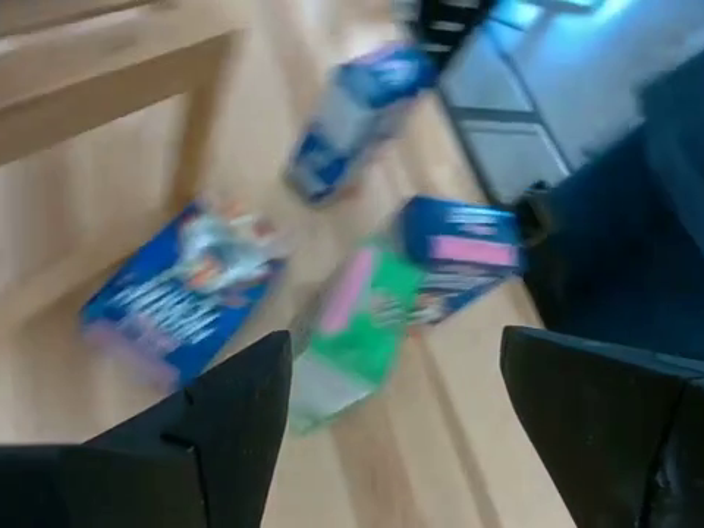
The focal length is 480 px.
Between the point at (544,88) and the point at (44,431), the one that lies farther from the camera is the point at (544,88).
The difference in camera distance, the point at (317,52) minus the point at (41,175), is 20.6 centimeters.
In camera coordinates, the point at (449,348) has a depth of 38.8 centimeters.
